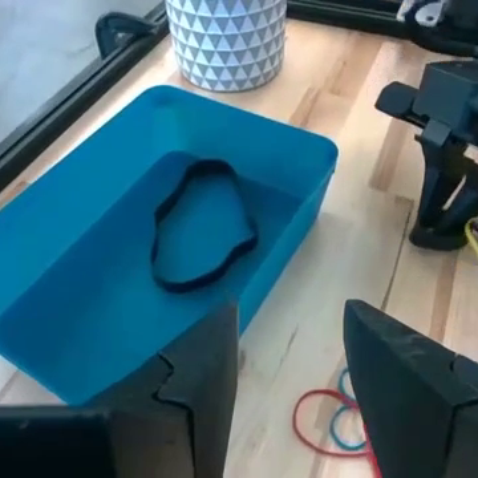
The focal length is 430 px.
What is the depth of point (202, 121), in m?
0.396
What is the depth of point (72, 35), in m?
2.312
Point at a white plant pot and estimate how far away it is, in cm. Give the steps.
Location: (226, 41)
Edges: (173, 46), (283, 46)
Size in pixels = 283 - 173 = 110 px
Actual size ≈ 12.2 cm
Depth = focal length × actual size / size in pixels = 430 × 12.2 / 110 = 47.7 cm
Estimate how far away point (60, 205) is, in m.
0.343
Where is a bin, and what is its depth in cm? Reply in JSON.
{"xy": [39, 267], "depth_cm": 34.3}
